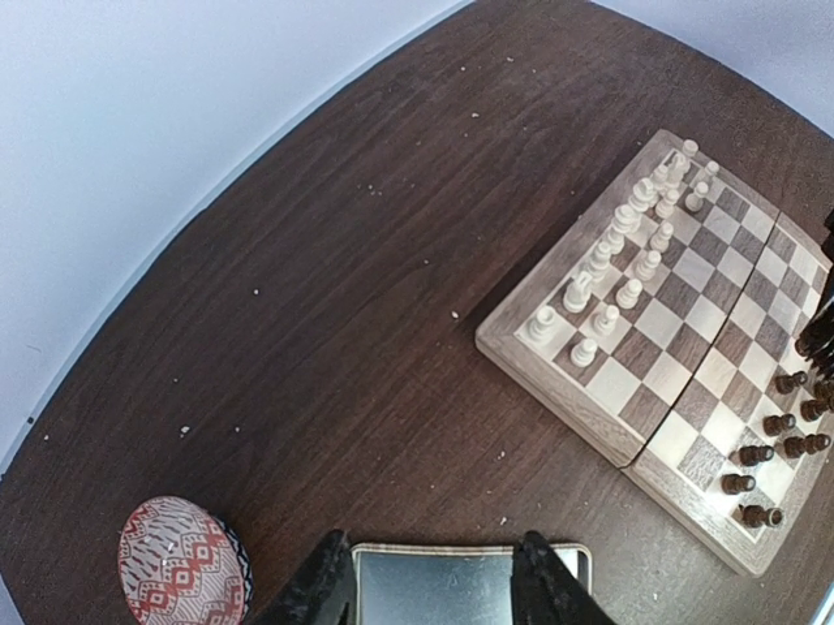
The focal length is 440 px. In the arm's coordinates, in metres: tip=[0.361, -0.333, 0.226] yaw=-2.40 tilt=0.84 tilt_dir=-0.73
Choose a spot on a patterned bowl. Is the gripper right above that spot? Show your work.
Patterned bowl: pixel (184, 563)
Spot straight below the gripper: (468, 520)
Gap right in the image ≈ -0.225 m
Gap up in the image ≈ -0.053 m
Image right, in the arm's axes = (cos(yaw), sin(yaw)) = (cos(-2.40), sin(-2.40)) = (-0.737, -0.675)
Image up, in the arm's axes = (-sin(yaw), cos(yaw)) = (0.675, -0.737)
Move = gap right × image right + gap up × image up = -0.225 × (-0.737, -0.675) + (-0.053) × (0.675, -0.737) = (0.130, 0.191) m
Goal = tip + move = (0.361, -0.333) + (0.130, 0.191) = (0.491, -0.142) m
Length of the move = √(0.130² + 0.191²) = 0.231 m
Lined up (within 0.02 m)? 0.231 ≥ 0.02, so no
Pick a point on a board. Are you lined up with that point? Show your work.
Board: pixel (675, 391)
Spot straight below the gripper: (468, 520)
Gap right in the image ≈ 0.151 m
Gap up in the image ≈ 0.079 m
Image right, in the arm's axes = (cos(yaw), sin(yaw)) = (cos(-2.40), sin(-2.40)) = (-0.737, -0.675)
Image up, in the arm's axes = (-sin(yaw), cos(yaw)) = (0.675, -0.737)
Move = gap right × image right + gap up × image up = 0.151 × (-0.737, -0.675) + 0.079 × (0.675, -0.737) = (-0.058, -0.160) m
Goal = tip + move = (0.361, -0.333) + (-0.058, -0.160) = (0.303, -0.493) m
Length of the move = √((-0.058)² + (-0.160)²) = 0.170 m
Lined up (within 0.02 m)? 0.170 ≥ 0.02, so no
